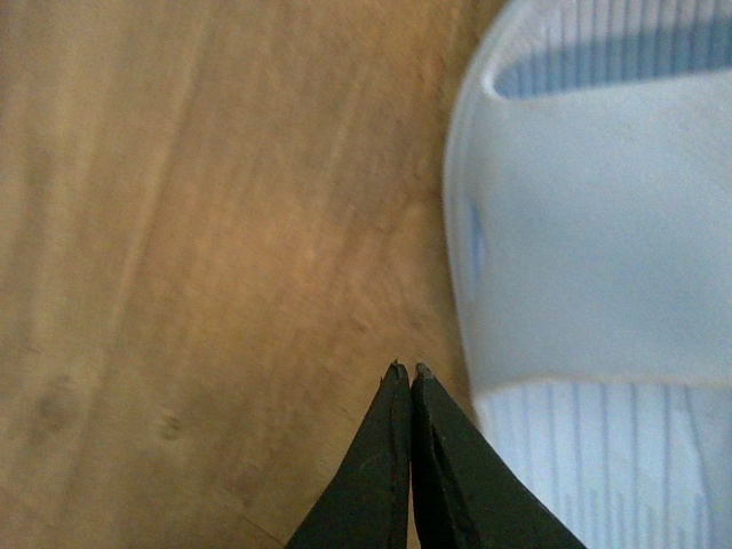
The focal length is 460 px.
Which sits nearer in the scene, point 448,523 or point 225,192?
point 448,523

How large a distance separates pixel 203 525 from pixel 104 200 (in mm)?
168

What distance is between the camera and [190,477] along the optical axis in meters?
0.23

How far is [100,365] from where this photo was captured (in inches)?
9.05

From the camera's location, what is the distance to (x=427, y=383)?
8.6cm

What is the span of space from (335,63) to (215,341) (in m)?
0.13

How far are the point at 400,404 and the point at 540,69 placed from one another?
0.395ft

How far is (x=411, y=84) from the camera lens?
0.16 m

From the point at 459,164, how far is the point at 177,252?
12.8 cm

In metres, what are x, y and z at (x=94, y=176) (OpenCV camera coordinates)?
(-0.126, -0.049, 0.210)

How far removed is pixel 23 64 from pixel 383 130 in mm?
177

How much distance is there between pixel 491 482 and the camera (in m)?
0.06

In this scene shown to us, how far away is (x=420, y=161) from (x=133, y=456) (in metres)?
0.21

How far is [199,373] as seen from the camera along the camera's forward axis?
0.21 meters

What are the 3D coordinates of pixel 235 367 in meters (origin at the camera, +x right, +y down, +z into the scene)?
(-0.059, 0.039, 0.207)

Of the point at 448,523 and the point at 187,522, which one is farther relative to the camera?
the point at 187,522

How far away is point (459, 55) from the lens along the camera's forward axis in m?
0.16

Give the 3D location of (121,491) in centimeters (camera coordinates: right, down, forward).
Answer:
(-13.0, 11.2, 24.2)

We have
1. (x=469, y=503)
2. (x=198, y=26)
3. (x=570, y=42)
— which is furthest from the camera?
(x=198, y=26)

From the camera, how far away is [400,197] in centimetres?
17.1

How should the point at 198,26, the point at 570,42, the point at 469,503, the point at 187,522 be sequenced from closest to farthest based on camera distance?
the point at 469,503 → the point at 570,42 → the point at 198,26 → the point at 187,522

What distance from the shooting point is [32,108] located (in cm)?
21.3

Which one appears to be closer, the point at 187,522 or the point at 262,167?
the point at 262,167
